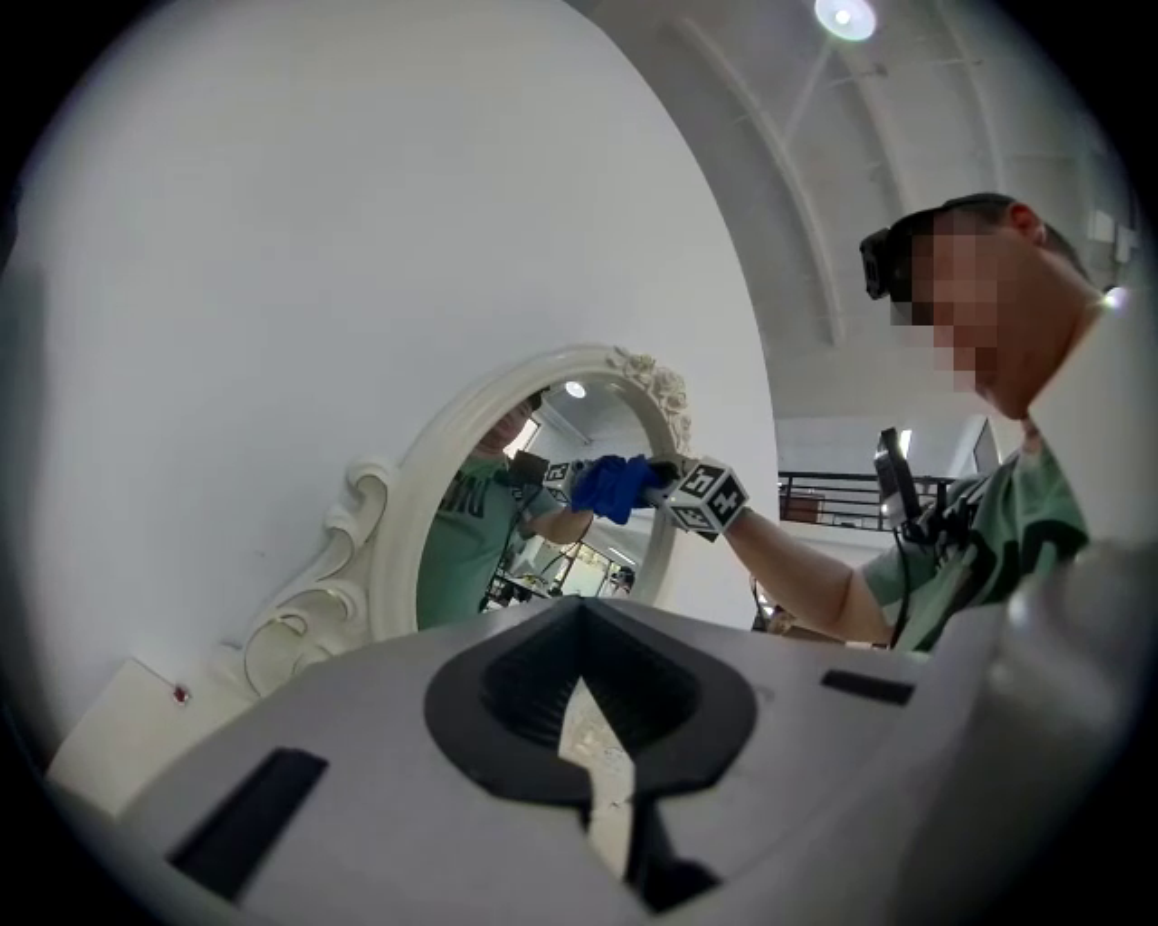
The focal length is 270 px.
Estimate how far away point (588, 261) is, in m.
0.431
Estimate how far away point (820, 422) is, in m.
4.061
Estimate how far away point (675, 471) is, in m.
0.436
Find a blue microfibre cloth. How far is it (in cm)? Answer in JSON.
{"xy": [608, 491], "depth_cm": 45.0}
